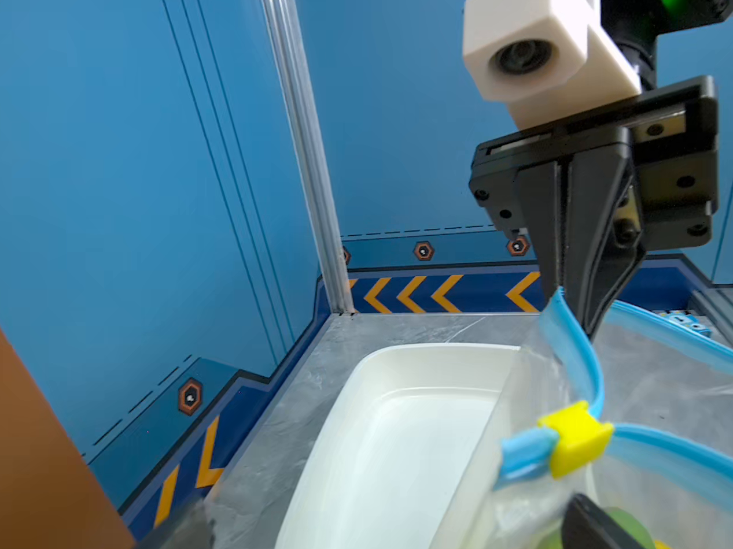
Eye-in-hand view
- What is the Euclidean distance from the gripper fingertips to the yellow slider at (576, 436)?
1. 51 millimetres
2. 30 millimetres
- 1
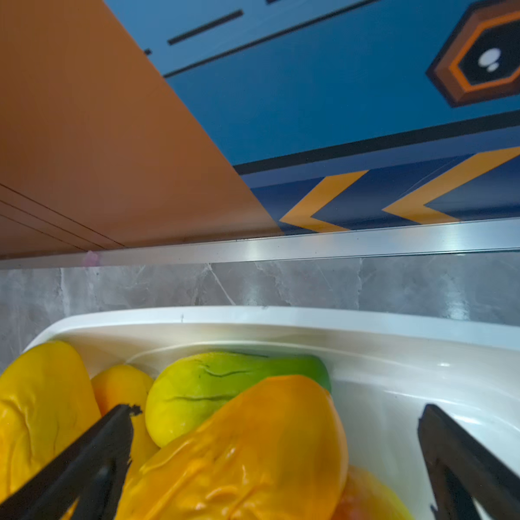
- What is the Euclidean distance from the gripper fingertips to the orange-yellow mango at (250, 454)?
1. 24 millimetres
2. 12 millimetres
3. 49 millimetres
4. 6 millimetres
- 1
